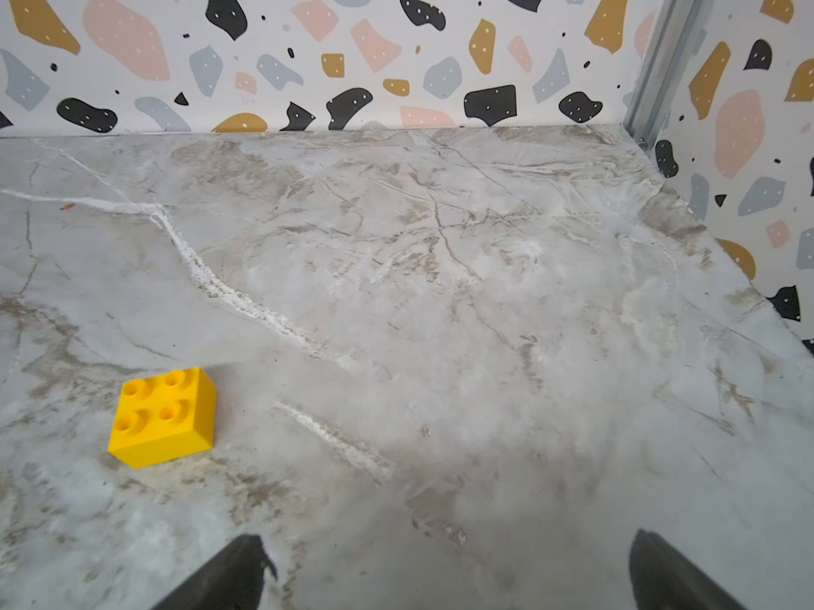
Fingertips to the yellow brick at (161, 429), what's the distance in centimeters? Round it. About 14 centimeters.
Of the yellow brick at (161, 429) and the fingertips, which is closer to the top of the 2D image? The yellow brick at (161, 429).
